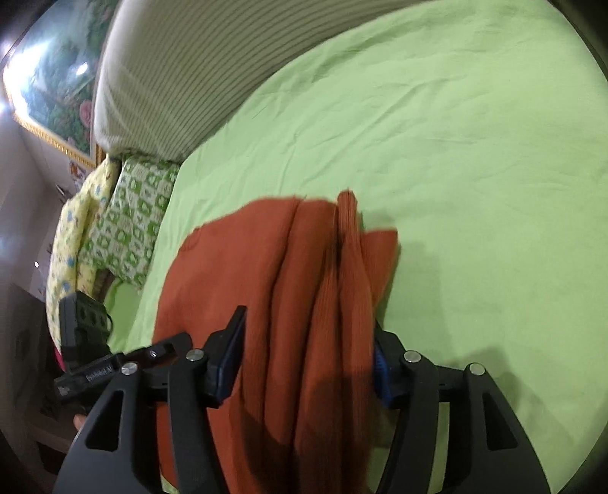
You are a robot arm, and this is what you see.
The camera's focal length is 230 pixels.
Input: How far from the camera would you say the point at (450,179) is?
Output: 4.5 in
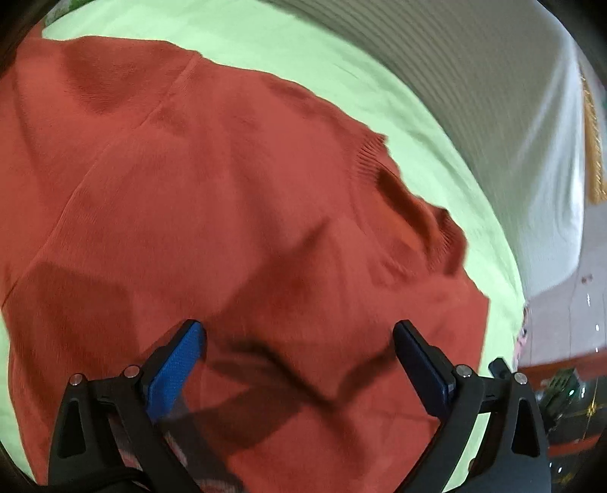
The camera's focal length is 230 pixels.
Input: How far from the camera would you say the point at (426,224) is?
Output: 7.0 in
